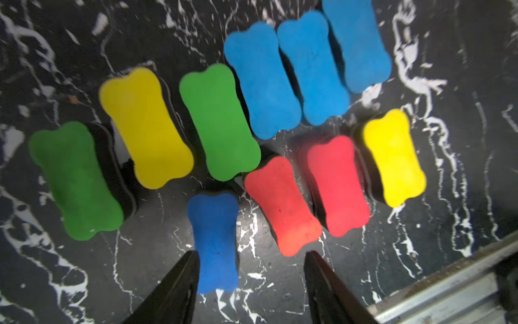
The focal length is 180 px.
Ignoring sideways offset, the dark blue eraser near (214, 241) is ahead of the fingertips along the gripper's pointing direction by 0.029 meters.
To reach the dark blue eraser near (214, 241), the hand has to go left.
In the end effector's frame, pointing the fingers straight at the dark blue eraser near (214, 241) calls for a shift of 0.028 meters to the left and 0.021 meters down.
